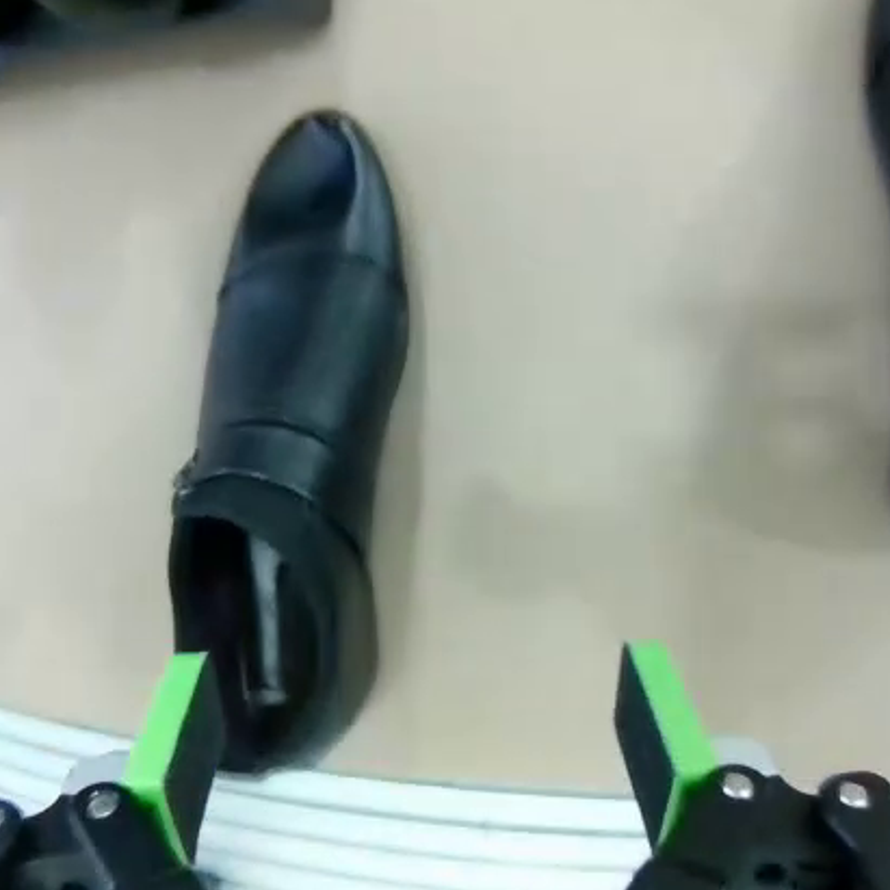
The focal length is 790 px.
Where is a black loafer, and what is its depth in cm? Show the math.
Pixel: (308, 349)
Edge pixels: (201, 433), (380, 451)
Apparent size = sqrt((380 - 201)^2 + (451 - 433)^2) = 180 px
True size ≈ 6.8 cm
Depth = focal length * true size / apparent size = 790 * 6.8 / 180 = 29.8 cm
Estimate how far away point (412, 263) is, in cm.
33.5
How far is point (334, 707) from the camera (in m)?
0.278
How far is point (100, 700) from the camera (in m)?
0.408
